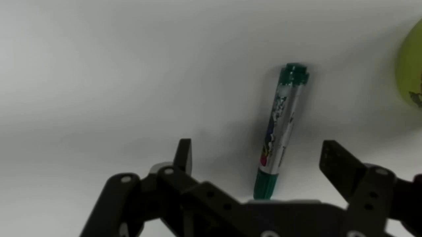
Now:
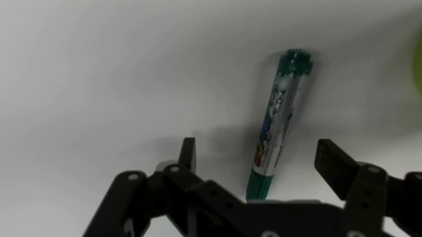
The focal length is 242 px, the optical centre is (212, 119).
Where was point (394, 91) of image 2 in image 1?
[381, 97]
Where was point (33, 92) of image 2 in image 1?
[67, 102]
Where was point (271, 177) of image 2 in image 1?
[276, 175]
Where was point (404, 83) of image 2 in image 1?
[389, 90]
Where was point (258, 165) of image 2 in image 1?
[264, 164]
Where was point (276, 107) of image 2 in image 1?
[278, 112]
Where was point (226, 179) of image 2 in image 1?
[235, 180]
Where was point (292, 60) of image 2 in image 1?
[291, 72]
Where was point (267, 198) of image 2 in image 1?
[271, 197]
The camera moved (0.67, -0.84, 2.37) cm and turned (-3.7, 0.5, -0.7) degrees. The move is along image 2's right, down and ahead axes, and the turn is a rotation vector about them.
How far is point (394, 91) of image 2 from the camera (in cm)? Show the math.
In image 1: (381, 97)
Lens distortion: small
Corrected for the turn = (381, 97) rotated by (3.7, -0.5, 0.7) degrees = (380, 83)
Shift in x = 380 - 394 = -14 px
Pixels from centre = 380 - 212 = 168 px
Depth = (focal length * move right - pixels from centre * move ahead) / shift = (242 * 0.67 - 168 * 2.37) / (-14) = (162.14 - 398.16) / (-14) = -236.02 / (-14) = 16.9 cm
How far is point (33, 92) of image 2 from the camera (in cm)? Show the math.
In image 1: (67, 102)
Lens distortion: small
Corrected for the turn = (67, 102) rotated by (3.7, -0.5, 0.7) degrees = (63, 84)
Shift in x = 63 - 33 = 30 px
Pixels from centre = 63 - 212 = -149 px
Depth = (focal length * move right - pixels from centre * move ahead) / shift = (242 * 0.67 - (-149) * 2.37) / 30 = (162.14 - (-353.13)) / 30 = 515.27 / 30 = 17.2 cm
